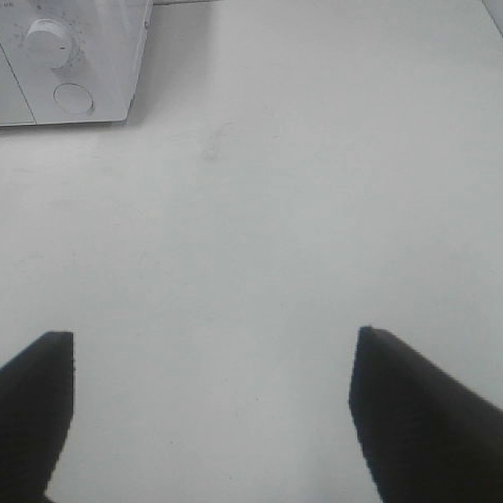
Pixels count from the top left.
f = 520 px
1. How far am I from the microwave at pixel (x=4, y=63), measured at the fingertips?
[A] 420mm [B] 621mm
[A] 420mm
